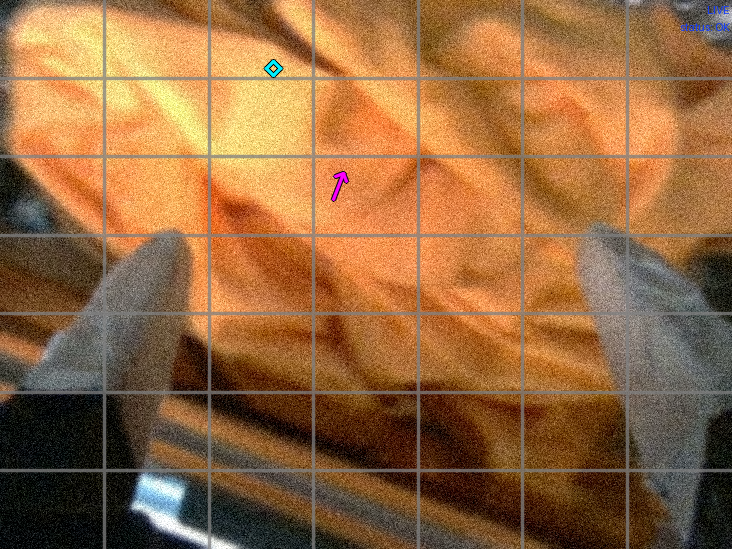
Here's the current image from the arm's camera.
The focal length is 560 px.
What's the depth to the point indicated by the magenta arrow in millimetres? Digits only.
152
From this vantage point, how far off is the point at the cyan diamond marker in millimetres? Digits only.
144
